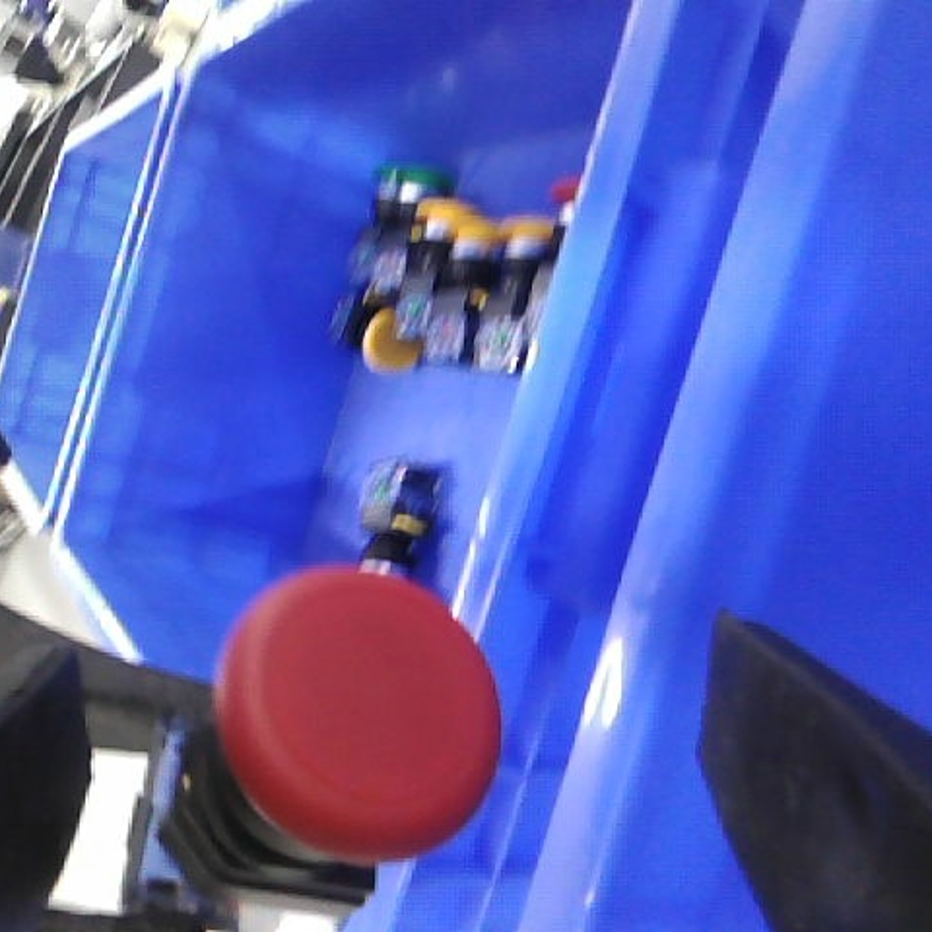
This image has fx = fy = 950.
> At which pixel can you see a red cap, and how far away, in centimeters? If it isn't there, say 'can't see it'.
(360, 711), 13 centimeters
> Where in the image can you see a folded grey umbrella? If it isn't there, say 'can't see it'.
can't see it
